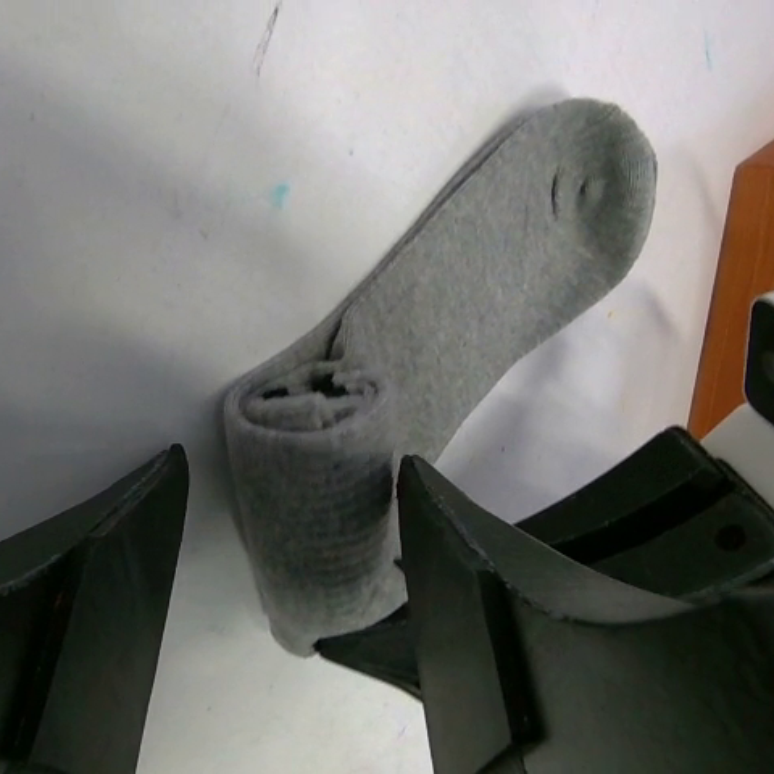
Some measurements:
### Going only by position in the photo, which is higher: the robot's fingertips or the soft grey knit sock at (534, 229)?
The soft grey knit sock at (534, 229) is higher in the photo.

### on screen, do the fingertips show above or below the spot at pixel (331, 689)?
The fingertips appear above the spot at pixel (331, 689) in the photo.

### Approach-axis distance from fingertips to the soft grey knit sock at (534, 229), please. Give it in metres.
Still 0.100 m.

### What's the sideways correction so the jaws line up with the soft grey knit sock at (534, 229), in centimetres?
It's 8.0 cm to the right.

